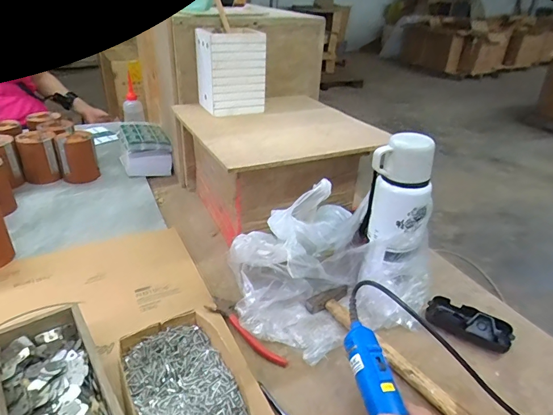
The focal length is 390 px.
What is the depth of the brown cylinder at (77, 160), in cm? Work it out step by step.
Edge pixels: (73, 130), (84, 183)
Physical span ≈ 12.4 cm
Span in pixels = sqrt((84 - 73)^2 + (183 - 130)^2) = 54 px
Distance from the camera = focal length * physical span / span in pixels = 390 * 12.4 / 54 = 89.6 cm
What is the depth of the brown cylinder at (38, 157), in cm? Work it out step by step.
Edge pixels: (33, 130), (42, 184)
Physical span ≈ 12.3 cm
Span in pixels = sqrt((42 - 33)^2 + (184 - 130)^2) = 55 px
Distance from the camera = focal length * physical span / span in pixels = 390 * 12.3 / 55 = 87.2 cm
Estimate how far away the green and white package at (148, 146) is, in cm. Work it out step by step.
Edge pixels: (145, 121), (145, 177)
Physical span ≈ 13.8 cm
Span in pixels = 177 - 121 = 56 px
Distance from the camera = focal length * physical span / span in pixels = 390 * 13.8 / 56 = 96.1 cm
